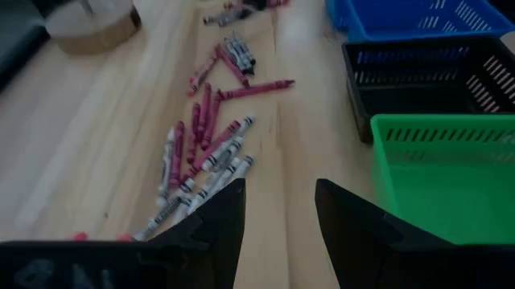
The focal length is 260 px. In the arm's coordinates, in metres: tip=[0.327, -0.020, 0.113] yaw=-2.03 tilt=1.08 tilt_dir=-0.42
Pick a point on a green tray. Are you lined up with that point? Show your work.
Green tray: pixel (444, 165)
Spot straight below the gripper: (285, 273)
Error right in the image: about 0.152 m
Error up in the image: about 0.086 m
Image right, in the arm's axes = (cos(yaw), sin(yaw)) = (cos(-2.03), sin(-2.03)) = (-0.443, -0.896)
Image up, in the arm's axes = (-sin(yaw), cos(yaw)) = (0.896, -0.443)
Move = error right * image right + error up * image up = 0.152 * (-0.443, -0.896) + 0.086 * (0.896, -0.443) = (0.010, -0.174) m
Target = tip + move = (0.327, -0.020) + (0.010, -0.174) = (0.337, -0.194) m
Distance to move = sqrt(0.010^2 + (-0.174)^2) = 0.174 m
Lined up (within 0.02 m)? 0.174 >= 0.02, so no
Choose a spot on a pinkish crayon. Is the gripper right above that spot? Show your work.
Pinkish crayon: pixel (179, 131)
Spot straight below the gripper: (285, 273)
Error right in the image: about -0.106 m
Error up in the image: about 0.144 m
Image right, in the arm's axes = (cos(yaw), sin(yaw)) = (cos(-2.03), sin(-2.03)) = (-0.443, -0.896)
Image up, in the arm's axes = (-sin(yaw), cos(yaw)) = (0.896, -0.443)
Move = error right * image right + error up * image up = -0.106 * (-0.443, -0.896) + 0.144 * (0.896, -0.443) = (0.176, 0.031) m
Target = tip + move = (0.327, -0.020) + (0.176, 0.031) = (0.503, 0.011) m
Distance to move = sqrt(0.176^2 + 0.031^2) = 0.179 m
Lined up (within 0.02 m)? 0.179 >= 0.02, so no
